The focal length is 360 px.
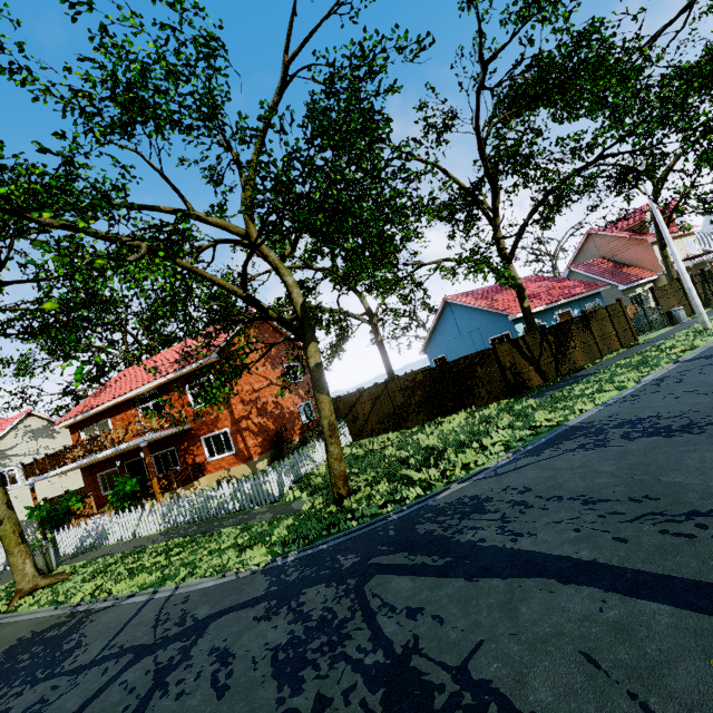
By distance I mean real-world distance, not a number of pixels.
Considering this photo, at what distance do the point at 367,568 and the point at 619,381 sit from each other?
1136 centimetres

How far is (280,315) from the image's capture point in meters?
10.1

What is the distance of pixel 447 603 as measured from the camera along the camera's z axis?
4.34 meters

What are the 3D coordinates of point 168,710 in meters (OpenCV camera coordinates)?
(-2.20, 4.14, 4.17)

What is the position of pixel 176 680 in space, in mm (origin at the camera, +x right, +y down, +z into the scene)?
(-2360, 4245, 4676)

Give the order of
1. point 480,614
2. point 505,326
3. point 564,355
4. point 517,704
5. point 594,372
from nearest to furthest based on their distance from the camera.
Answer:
point 517,704, point 480,614, point 594,372, point 564,355, point 505,326

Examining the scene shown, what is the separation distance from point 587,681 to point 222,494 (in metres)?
12.0

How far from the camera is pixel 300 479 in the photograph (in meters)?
13.3

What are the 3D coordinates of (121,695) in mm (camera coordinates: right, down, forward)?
(-3122, 4516, 4746)

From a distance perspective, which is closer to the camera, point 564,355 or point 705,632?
point 705,632

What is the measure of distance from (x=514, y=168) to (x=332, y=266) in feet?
29.4

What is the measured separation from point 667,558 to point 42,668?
9.77m

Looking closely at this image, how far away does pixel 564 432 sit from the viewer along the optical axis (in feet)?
30.4

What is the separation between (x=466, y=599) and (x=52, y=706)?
601 centimetres

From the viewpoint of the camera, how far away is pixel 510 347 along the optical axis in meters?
16.2

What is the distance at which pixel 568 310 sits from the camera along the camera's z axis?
25516mm

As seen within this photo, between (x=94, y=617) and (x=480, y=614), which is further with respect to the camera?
(x=94, y=617)

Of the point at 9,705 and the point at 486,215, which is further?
the point at 486,215

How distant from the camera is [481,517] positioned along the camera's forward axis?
6.21 meters

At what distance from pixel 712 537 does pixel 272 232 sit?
8.89m

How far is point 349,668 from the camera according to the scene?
3850mm

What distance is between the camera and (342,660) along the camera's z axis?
401cm

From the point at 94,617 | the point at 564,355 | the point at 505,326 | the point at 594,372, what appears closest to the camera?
the point at 94,617
